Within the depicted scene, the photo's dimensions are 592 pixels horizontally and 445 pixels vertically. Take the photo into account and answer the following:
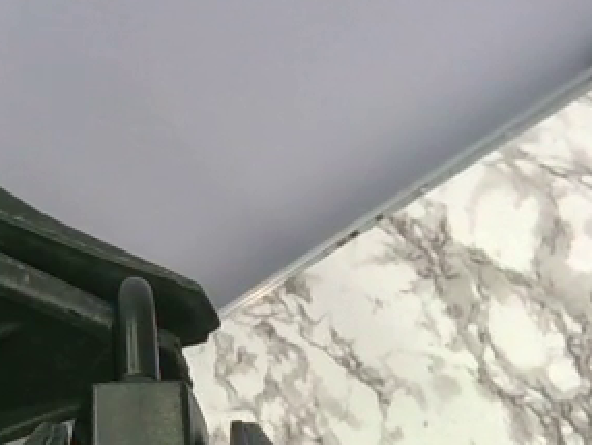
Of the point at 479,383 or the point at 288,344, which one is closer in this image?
the point at 479,383

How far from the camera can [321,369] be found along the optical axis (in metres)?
0.744

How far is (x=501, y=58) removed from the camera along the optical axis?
892 mm

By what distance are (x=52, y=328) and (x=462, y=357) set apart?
59.8 centimetres

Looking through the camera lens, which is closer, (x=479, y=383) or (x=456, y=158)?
(x=479, y=383)

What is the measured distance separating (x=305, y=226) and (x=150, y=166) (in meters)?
0.204

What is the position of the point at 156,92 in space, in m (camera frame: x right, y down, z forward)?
(-0.119, -0.109, 0.697)

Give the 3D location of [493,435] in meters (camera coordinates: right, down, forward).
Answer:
(0.157, 0.171, 0.656)

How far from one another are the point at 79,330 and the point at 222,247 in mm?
673

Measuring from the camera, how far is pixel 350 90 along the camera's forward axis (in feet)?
2.646

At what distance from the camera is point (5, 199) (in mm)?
171

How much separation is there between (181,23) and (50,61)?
11.2 cm

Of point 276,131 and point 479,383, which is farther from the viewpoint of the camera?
point 276,131

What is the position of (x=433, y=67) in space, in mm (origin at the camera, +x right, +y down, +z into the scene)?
(132, -150, 849)

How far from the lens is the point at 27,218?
0.551ft

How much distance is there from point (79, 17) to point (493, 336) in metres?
0.430

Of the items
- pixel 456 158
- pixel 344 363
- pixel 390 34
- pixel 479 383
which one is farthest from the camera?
pixel 456 158

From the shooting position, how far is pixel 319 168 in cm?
83.9

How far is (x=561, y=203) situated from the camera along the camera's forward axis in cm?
80.0

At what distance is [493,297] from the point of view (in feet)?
2.456

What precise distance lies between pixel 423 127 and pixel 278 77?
7.78 inches

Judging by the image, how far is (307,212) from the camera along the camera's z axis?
2.825ft

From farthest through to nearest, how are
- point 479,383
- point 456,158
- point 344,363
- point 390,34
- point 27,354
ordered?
point 456,158 → point 390,34 → point 344,363 → point 479,383 → point 27,354
